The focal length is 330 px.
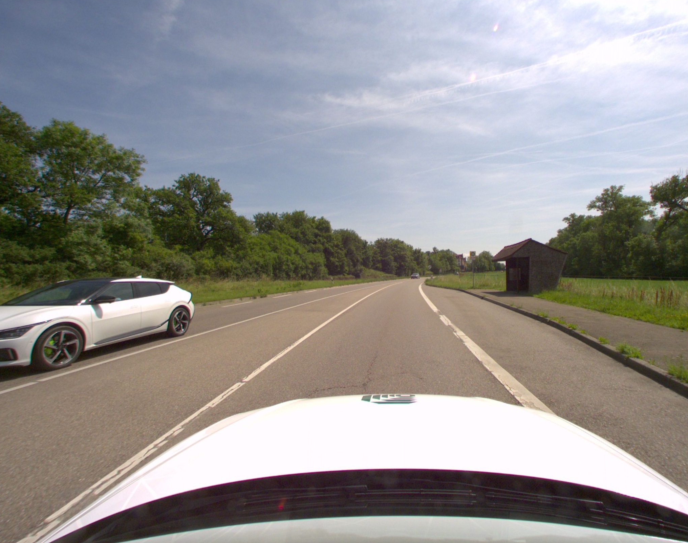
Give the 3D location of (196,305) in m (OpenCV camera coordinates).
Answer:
(-4.13, 0.96, 9.97)

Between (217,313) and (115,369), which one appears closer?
(115,369)

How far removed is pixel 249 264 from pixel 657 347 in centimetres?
3647

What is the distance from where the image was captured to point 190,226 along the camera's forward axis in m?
33.9

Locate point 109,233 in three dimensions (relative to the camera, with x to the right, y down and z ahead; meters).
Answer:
(-17.08, -2.77, 26.64)

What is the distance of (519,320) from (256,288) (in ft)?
74.7

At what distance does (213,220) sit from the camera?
1384 inches

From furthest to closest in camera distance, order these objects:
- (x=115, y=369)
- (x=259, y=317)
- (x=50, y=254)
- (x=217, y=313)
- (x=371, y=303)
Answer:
(x=50, y=254), (x=371, y=303), (x=217, y=313), (x=259, y=317), (x=115, y=369)

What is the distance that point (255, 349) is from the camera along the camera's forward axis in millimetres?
7077

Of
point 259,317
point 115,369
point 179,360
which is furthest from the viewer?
point 259,317

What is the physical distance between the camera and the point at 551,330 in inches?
301

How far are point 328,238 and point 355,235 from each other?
1045 cm

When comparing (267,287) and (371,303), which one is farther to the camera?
(267,287)

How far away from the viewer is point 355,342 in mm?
7405

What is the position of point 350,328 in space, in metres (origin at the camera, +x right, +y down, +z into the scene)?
(0.23, 1.58, 9.30)

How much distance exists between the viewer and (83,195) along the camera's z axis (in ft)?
75.4

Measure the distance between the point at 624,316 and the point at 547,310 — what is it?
6.91 feet

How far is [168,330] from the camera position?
8828 millimetres

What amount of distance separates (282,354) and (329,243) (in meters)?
54.6

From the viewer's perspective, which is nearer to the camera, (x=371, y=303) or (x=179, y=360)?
(x=179, y=360)

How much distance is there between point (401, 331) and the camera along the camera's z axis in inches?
342

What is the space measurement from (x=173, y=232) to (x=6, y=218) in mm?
10477

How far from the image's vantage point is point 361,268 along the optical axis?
7103cm
